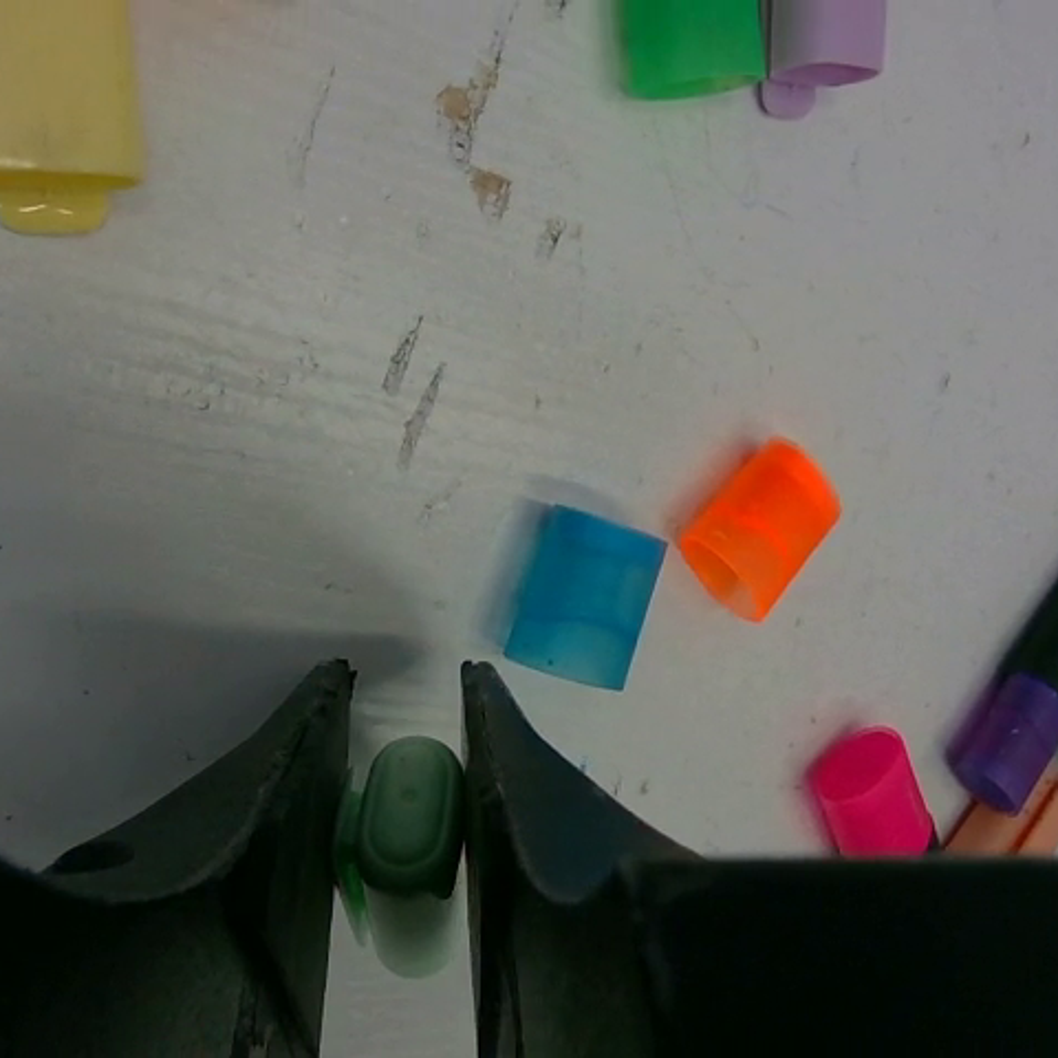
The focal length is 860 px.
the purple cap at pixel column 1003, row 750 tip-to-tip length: 3.7 cm
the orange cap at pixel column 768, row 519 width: 3.4 cm
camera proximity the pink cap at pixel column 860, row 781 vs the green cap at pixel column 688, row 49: the green cap
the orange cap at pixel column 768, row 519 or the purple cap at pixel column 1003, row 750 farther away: the purple cap
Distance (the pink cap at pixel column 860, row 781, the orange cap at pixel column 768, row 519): 7.7 cm
